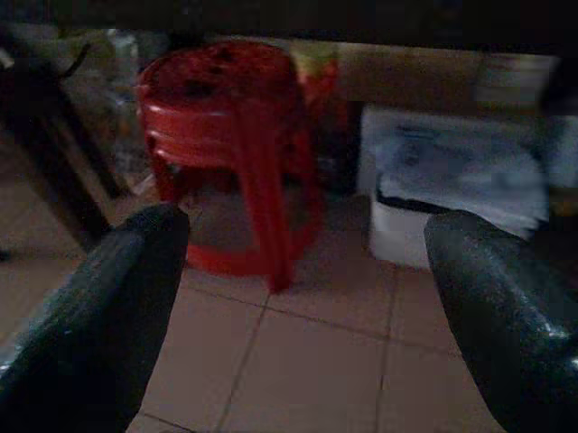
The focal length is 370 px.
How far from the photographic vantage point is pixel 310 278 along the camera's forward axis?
2.972 ft

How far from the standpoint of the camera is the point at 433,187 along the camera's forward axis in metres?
0.72

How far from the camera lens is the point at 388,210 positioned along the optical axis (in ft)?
2.53

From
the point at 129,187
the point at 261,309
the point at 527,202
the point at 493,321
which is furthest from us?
the point at 129,187

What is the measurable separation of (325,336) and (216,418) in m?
0.27

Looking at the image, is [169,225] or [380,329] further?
[380,329]

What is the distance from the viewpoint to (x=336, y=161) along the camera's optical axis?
3.377 feet

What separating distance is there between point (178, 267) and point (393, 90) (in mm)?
854

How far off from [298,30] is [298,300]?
2.136 ft

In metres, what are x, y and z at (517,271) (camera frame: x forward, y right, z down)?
(0.066, 0.041, 0.011)

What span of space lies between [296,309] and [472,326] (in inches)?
31.66

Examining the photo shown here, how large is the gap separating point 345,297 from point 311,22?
2.170 feet

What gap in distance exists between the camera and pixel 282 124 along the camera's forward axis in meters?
0.63

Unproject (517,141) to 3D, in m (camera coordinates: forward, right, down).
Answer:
(0.811, 0.507, -0.161)

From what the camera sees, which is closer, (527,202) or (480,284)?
(480,284)

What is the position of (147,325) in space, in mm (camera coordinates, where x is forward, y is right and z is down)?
(73, -28, 22)

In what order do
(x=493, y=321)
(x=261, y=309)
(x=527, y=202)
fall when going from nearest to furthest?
(x=493, y=321), (x=527, y=202), (x=261, y=309)

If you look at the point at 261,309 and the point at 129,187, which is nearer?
the point at 261,309

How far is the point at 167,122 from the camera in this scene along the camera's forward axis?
62.1 centimetres

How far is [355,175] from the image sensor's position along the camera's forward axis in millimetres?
1049

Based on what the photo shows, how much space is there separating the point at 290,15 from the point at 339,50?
0.53 meters

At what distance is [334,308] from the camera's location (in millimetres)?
851

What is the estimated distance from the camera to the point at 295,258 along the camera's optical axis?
849mm
